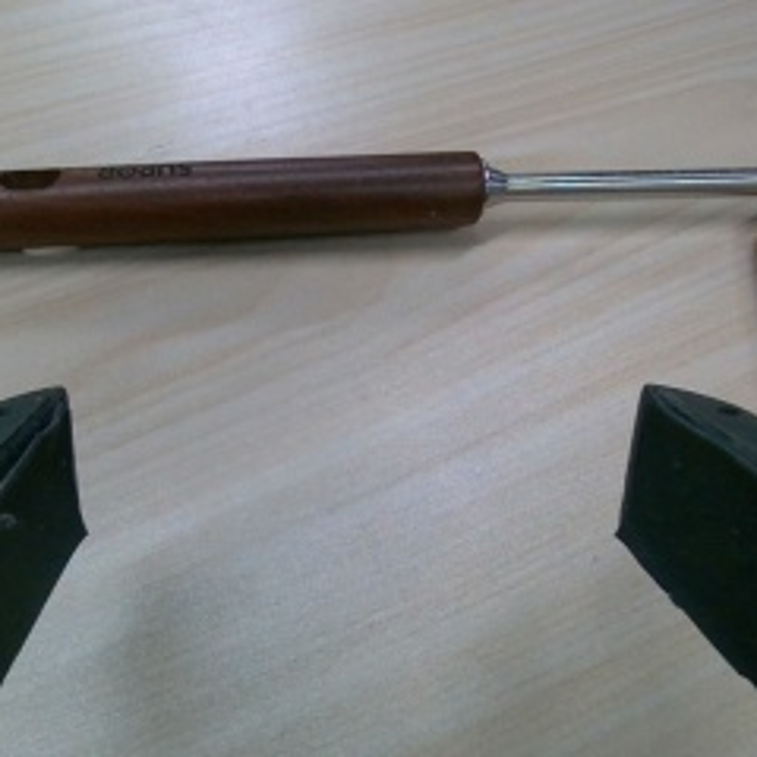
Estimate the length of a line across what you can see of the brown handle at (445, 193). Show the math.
Physical size ≈ 1.8 cm
Edges: (444, 153), (447, 229)
Size in pixels = √((447 - 444)² + (229 - 153)²) = 76 px
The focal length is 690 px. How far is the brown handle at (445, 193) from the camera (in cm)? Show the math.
Depth = focal length × physical size / size in pixels = 690 × 1.8 / 76 = 16.3 cm
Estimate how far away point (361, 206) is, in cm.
15.9
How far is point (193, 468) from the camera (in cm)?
14.4
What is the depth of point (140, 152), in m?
0.19
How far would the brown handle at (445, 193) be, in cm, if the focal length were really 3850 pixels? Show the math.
Depth = focal length × physical size / size in pixels = 3850 × 1.8 / 76 = 91.2 cm
